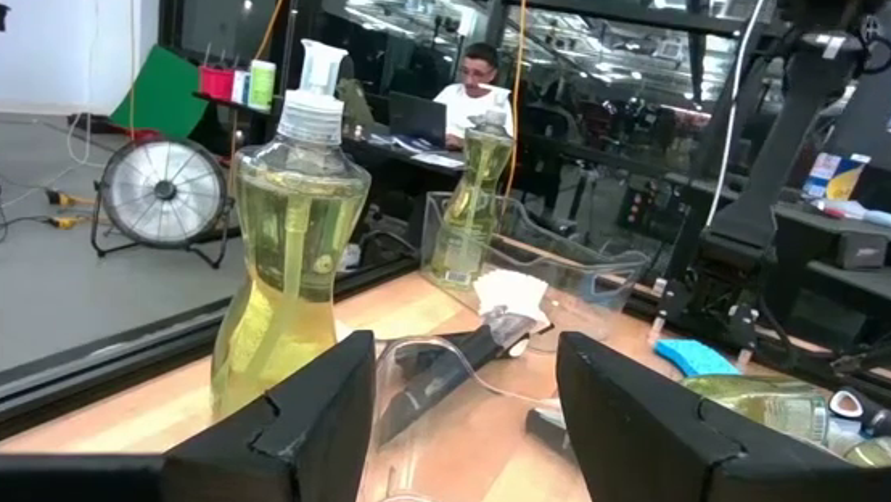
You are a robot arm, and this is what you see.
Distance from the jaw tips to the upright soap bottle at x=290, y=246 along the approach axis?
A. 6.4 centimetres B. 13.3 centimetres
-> B. 13.3 centimetres
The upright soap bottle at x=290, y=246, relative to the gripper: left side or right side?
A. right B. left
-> B. left
